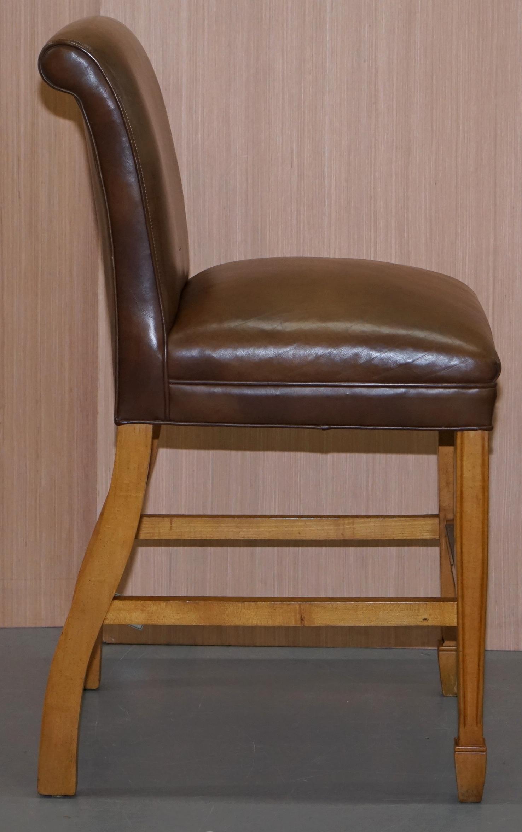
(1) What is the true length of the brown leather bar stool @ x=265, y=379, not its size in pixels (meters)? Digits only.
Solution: 1.06
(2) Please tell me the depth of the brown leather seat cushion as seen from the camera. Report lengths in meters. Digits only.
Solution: 1.58
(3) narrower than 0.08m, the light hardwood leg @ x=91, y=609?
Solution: yes
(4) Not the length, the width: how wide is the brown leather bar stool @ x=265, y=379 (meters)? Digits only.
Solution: 0.49
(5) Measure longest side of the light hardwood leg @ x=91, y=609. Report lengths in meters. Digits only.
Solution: 0.48
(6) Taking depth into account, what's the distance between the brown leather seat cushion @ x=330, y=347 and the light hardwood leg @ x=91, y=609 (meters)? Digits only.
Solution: 0.45
